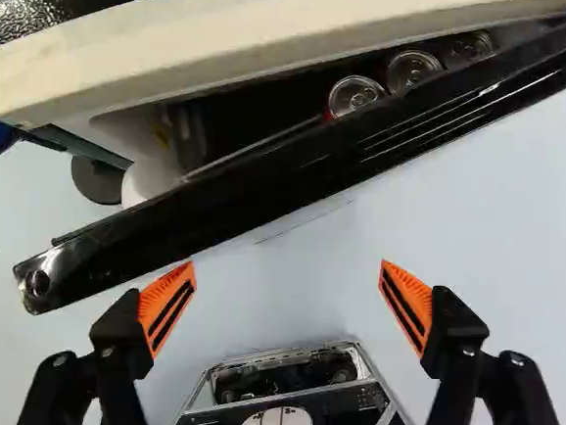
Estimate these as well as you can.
[request] Depth of the spot at column 312, row 31 from the viewer?
[reply] about 13.8 cm
[request] how far between the spot at column 312, row 31 and the spot at column 118, row 51
[reply] about 11.7 cm
[request] In this picture, how far from the camera is the spot at column 500, row 226?
[reply] about 90.9 cm
[request] Estimate how far from the lens the spot at column 499, row 273 is.
[reply] about 88.8 cm
